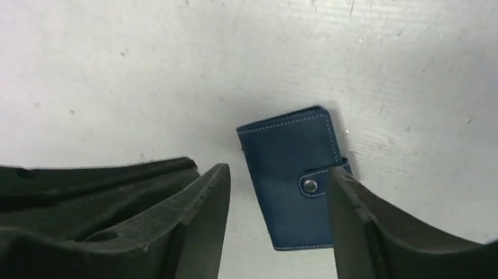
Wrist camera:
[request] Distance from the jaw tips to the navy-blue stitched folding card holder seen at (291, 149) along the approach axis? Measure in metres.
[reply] About 0.073 metres, forward only.
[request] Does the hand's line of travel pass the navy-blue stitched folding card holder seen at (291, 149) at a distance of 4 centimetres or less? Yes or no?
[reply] No.
